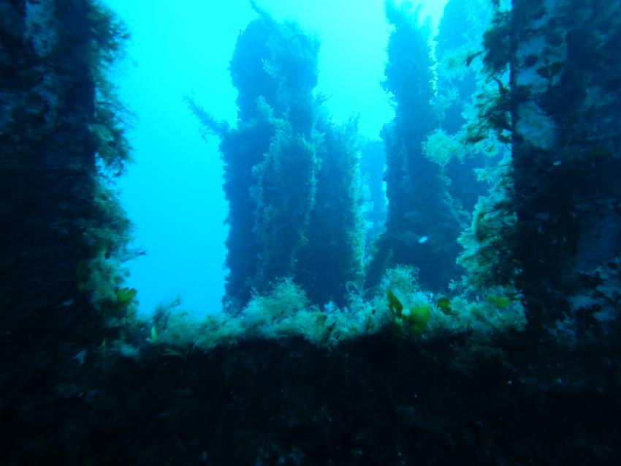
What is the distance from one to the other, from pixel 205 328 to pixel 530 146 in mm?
3425

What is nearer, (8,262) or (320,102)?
(8,262)

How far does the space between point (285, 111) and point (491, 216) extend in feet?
40.5

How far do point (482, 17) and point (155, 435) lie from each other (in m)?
19.0

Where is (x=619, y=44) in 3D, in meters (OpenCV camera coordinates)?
(2.57, -1.57, 2.51)

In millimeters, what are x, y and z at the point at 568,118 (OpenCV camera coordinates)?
(2232, -985, 2607)

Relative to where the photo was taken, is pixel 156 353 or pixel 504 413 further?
pixel 156 353

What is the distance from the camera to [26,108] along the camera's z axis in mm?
3045

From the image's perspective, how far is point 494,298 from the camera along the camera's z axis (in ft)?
9.51

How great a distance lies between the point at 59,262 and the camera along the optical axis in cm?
297

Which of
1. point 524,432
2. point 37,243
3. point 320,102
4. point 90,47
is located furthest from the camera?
point 320,102

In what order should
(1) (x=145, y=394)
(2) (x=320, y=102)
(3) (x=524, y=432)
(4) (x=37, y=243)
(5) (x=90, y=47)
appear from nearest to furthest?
(3) (x=524, y=432)
(1) (x=145, y=394)
(4) (x=37, y=243)
(5) (x=90, y=47)
(2) (x=320, y=102)

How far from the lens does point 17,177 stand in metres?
2.89

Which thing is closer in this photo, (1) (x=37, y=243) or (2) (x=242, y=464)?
(2) (x=242, y=464)

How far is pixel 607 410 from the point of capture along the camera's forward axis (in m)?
1.85

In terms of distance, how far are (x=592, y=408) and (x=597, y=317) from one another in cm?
67

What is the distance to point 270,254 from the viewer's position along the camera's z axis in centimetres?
1160

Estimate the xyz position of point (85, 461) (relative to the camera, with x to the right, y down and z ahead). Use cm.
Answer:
(-156, 158, 210)

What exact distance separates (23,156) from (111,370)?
7.54 feet

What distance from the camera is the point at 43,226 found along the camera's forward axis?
2.97 metres

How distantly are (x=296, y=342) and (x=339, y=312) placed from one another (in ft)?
2.85

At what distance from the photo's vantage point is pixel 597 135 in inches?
96.9

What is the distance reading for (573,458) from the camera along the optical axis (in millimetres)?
1770
